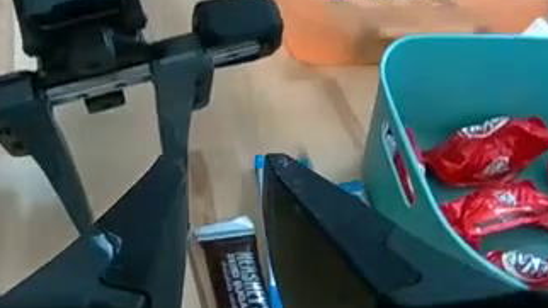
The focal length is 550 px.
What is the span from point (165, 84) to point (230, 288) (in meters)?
0.104

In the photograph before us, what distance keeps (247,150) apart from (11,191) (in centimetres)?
14.1

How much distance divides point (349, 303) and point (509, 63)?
300 mm

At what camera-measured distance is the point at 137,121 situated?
34.3 cm

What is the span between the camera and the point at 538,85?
0.355 m

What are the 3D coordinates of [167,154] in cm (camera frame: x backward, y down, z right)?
(-26.0, 0.0, -5.0)

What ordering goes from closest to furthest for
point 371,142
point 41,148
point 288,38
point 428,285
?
1. point 428,285
2. point 41,148
3. point 371,142
4. point 288,38

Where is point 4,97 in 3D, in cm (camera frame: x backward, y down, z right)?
(-23.5, -2.5, -12.1)

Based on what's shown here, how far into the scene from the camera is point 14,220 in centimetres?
28.6

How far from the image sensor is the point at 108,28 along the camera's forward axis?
0.242 metres

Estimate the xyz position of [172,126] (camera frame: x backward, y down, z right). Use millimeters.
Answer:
(-259, -13, -48)

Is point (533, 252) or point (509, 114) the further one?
point (509, 114)

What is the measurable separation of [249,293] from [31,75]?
14.7 centimetres

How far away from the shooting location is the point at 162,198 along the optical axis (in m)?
0.084

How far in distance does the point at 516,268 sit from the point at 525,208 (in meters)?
0.039

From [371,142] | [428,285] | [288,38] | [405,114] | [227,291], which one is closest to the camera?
[428,285]

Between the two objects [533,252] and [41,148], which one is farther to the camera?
[533,252]

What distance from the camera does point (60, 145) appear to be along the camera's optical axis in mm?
245

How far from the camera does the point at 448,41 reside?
319 mm

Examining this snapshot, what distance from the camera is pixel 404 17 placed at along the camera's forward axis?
37.8 cm

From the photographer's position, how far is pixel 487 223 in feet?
1.010

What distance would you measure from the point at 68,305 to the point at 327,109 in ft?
1.148

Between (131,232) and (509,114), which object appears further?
(509,114)
